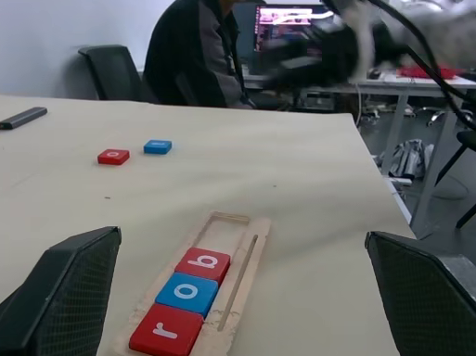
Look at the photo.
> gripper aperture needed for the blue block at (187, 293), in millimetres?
34
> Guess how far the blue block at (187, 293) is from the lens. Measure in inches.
9.6
